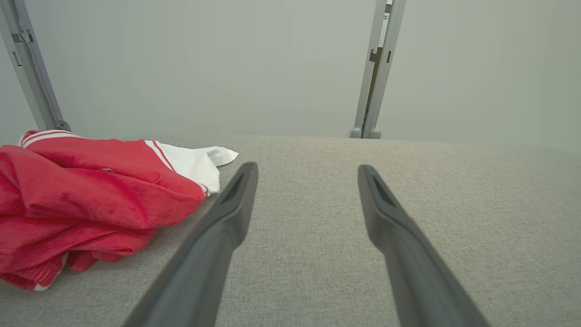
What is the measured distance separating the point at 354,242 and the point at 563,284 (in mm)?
217

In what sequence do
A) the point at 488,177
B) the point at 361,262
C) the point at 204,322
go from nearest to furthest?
the point at 204,322 < the point at 361,262 < the point at 488,177

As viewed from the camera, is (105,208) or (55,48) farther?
(55,48)

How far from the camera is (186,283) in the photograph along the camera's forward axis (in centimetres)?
6.2

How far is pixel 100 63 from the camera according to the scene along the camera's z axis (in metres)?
0.740

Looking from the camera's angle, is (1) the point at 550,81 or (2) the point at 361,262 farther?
(1) the point at 550,81

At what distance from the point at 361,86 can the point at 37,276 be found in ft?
2.719

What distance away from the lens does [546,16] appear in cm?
70.3

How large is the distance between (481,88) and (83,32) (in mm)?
1252

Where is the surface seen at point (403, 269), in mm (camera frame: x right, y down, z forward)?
(30, 28, 65)

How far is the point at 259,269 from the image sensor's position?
0.238m

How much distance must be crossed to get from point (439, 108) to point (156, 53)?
0.934m

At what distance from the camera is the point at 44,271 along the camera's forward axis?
201mm

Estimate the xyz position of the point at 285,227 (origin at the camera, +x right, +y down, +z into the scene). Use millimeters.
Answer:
(-5, 70, 280)

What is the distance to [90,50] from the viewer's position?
28.43 inches

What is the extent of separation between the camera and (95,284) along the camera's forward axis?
0.722 feet

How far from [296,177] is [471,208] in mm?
237

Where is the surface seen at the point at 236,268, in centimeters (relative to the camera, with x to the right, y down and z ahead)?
(-5.0, 9.8, 23.8)

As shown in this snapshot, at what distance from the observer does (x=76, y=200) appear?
0.198 metres

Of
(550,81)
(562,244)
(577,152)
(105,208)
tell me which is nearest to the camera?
(105,208)

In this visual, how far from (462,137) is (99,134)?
1292mm

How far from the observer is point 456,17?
2.324ft

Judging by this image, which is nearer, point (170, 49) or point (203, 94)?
point (170, 49)
